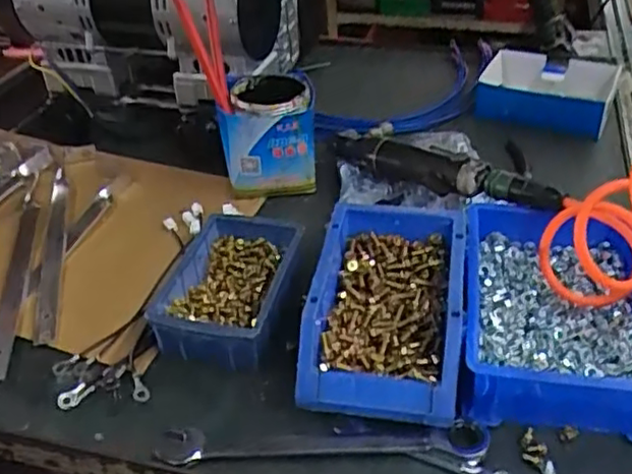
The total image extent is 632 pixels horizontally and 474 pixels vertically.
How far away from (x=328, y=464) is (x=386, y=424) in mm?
49

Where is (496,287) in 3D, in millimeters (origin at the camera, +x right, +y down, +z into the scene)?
(151, 42, 547)

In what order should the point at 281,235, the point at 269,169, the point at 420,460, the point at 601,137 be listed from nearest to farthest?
the point at 420,460 < the point at 281,235 < the point at 269,169 < the point at 601,137

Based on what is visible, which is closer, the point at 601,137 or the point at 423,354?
the point at 423,354

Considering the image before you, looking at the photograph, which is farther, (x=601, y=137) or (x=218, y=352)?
(x=601, y=137)

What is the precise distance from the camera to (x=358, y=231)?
57.1 centimetres

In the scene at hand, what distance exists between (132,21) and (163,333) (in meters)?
0.414

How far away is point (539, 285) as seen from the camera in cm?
56.2

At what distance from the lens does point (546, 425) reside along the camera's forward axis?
469 millimetres

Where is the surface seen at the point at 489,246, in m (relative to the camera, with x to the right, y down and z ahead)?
(0.154, 0.009, 0.579)

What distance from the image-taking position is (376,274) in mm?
552

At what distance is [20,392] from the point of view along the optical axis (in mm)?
527

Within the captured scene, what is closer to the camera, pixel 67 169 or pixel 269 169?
pixel 269 169

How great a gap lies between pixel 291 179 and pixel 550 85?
381mm

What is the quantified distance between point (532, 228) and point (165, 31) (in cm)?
44.2

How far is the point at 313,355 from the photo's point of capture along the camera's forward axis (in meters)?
0.475

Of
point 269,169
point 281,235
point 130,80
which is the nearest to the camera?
point 281,235

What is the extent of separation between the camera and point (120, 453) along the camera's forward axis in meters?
0.470

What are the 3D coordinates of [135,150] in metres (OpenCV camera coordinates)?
(-0.220, -0.106, 0.805)

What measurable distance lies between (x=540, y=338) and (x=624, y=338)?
0.060 m

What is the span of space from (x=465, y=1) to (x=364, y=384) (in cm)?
185.4

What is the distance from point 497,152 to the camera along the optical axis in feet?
2.532

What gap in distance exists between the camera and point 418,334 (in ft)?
1.652
